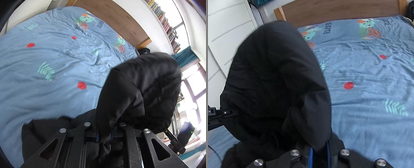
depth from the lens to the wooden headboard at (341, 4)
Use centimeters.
102.6

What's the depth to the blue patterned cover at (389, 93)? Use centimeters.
34.7

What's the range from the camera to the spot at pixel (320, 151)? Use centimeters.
9.9

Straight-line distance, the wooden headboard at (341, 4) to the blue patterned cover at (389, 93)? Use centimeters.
110.9

